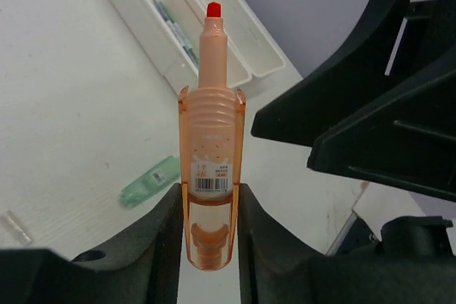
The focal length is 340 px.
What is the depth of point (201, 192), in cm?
13.6
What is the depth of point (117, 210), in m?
0.345
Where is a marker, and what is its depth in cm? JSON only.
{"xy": [211, 168], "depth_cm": 13.2}
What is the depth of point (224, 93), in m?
0.126
